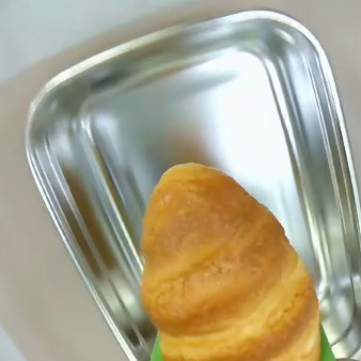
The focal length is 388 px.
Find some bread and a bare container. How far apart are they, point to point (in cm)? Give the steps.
Bread: at (228, 295), depth ≈ 9.8 cm
Bare container: at (99, 134), depth ≈ 19.4 cm
Gap in the image plane ≈ 9.4 cm
Depth gap = 19.4 − 9.8 = 9.6 cm
Total distance = √(gap in the image plane² + depth gap²) = √(9.4² + 9.6²) = 13.4 cm
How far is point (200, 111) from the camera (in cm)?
19.4
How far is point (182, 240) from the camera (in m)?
0.100
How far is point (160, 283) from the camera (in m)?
0.102
